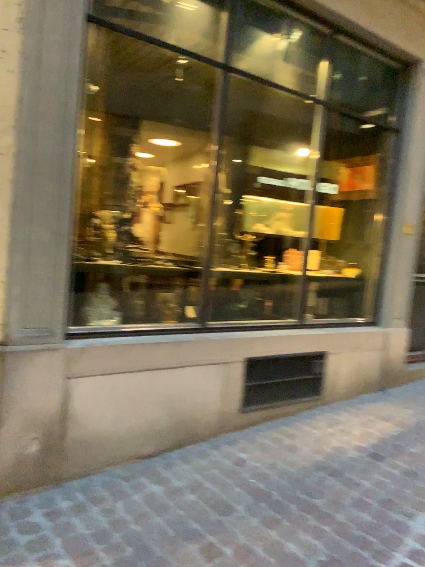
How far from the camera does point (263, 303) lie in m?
3.13

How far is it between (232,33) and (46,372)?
7.13ft

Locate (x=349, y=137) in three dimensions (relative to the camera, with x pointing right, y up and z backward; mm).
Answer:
(1162, 1177, -3938)

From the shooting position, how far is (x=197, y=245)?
8.34 feet

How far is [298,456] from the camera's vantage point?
249 cm

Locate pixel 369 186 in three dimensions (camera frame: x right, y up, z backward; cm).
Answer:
(129, 75, -383)

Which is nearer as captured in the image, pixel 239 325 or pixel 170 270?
pixel 170 270

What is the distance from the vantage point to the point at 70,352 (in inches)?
81.9

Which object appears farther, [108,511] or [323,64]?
[323,64]

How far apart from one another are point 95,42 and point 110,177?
0.88 meters

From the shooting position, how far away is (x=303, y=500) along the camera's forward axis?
2109mm

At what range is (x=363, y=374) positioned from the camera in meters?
3.23

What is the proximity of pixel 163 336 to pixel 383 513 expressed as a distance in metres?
1.28

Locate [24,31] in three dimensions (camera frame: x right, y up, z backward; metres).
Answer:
(-0.75, 0.98, -1.87)

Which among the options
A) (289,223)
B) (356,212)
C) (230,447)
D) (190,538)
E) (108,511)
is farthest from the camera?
(356,212)

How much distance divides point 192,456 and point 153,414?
12.8 inches

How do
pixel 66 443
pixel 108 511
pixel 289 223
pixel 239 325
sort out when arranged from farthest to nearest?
pixel 289 223 > pixel 239 325 > pixel 66 443 > pixel 108 511

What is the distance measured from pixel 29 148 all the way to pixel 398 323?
2.87 m

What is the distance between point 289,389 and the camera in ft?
9.42

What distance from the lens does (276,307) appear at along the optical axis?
10.4ft

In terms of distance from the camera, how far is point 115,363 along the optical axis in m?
2.22

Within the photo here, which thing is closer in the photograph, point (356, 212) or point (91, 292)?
point (91, 292)

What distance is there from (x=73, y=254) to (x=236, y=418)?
132cm
